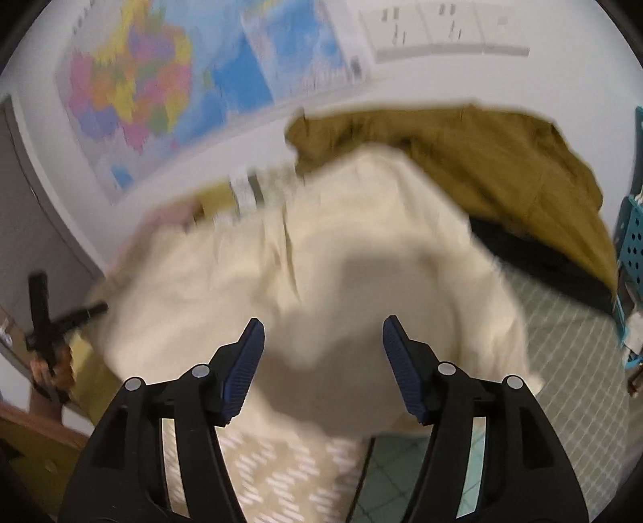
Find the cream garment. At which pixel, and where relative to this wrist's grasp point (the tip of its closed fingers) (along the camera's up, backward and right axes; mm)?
[281,261], offset (38, -90, -39)

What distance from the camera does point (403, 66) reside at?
242 millimetres

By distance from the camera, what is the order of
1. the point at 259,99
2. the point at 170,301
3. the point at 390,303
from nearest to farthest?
the point at 390,303 < the point at 170,301 < the point at 259,99

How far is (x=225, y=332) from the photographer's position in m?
0.190

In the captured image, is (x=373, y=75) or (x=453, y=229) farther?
(x=373, y=75)

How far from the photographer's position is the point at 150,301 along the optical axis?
237 millimetres

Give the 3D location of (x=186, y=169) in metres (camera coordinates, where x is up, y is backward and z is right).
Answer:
(0.221, -0.487, -0.325)

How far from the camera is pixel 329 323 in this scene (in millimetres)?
170

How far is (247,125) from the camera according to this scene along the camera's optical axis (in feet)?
1.224

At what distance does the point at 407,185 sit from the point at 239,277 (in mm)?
178

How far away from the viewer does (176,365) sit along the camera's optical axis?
0.176m

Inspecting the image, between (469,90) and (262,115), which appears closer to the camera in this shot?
(469,90)

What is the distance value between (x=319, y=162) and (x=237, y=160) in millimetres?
204

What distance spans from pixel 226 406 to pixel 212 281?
0.194 meters

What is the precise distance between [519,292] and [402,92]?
0.300 metres

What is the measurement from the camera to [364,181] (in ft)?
0.752

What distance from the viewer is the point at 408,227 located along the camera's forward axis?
19.1 cm

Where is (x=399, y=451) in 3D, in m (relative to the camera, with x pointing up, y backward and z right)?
(-0.124, -0.122, 0.050)

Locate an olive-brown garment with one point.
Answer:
[481, 161]
